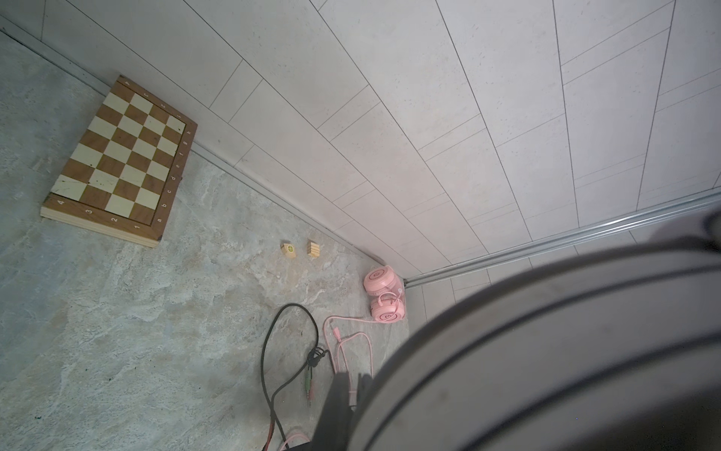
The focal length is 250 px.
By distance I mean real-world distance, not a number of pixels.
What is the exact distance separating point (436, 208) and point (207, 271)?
57.5 centimetres

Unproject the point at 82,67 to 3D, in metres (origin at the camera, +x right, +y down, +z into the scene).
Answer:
(-0.427, -0.262, 0.406)

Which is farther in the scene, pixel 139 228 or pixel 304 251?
pixel 304 251

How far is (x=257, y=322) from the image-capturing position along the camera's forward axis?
19.19 inches

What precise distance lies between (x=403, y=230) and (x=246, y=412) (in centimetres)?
58.8

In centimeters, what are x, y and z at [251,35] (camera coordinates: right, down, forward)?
(-14.4, -28.6, 37.6)

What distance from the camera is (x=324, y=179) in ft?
2.032

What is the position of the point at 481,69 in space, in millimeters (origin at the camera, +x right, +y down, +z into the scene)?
(218, -260, 412)

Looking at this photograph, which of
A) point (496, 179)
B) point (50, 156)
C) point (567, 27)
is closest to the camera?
point (50, 156)

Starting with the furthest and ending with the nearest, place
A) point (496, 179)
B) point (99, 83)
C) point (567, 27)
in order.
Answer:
point (496, 179), point (99, 83), point (567, 27)

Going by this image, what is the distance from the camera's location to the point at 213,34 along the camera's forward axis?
0.375 meters

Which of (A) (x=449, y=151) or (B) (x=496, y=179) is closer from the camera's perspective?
(A) (x=449, y=151)

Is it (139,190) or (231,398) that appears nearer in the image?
(139,190)

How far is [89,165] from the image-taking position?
1.114ft

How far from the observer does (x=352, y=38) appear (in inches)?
14.95

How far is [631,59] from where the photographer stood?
39.5cm

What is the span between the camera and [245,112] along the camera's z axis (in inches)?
18.80

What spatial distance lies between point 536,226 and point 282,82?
789mm

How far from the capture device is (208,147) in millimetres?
537

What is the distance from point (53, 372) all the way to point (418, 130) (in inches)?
24.67

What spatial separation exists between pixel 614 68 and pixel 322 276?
2.173 feet

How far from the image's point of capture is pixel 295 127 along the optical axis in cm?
50.4

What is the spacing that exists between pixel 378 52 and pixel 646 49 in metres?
0.403
